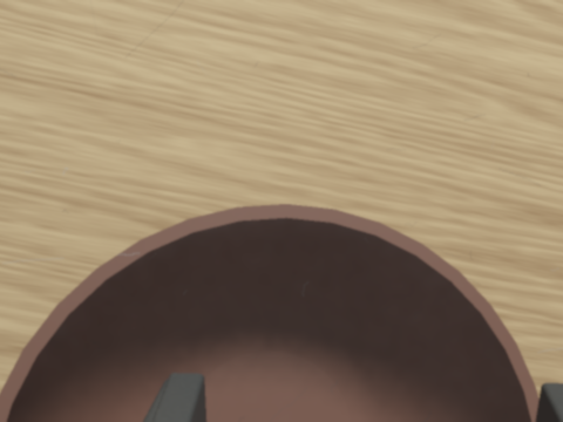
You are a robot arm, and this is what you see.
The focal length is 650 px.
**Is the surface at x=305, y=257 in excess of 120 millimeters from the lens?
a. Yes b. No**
a

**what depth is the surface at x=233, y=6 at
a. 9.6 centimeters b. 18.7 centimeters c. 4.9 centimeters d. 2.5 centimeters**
b

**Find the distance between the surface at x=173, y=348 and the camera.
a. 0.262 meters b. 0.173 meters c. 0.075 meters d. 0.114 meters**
b

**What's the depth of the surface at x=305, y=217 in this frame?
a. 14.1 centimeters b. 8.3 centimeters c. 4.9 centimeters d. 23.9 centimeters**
a

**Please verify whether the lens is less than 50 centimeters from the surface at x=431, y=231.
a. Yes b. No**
a

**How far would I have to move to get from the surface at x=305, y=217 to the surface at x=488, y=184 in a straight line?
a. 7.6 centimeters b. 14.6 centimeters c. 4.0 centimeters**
a

